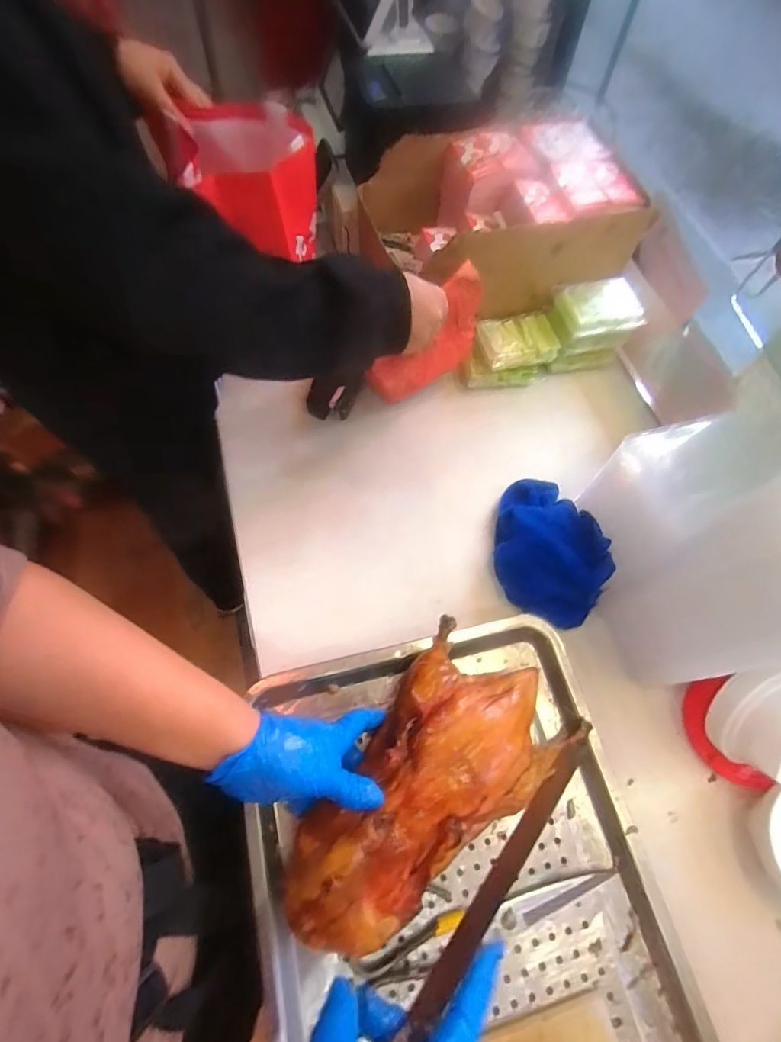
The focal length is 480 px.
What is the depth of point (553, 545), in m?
0.52
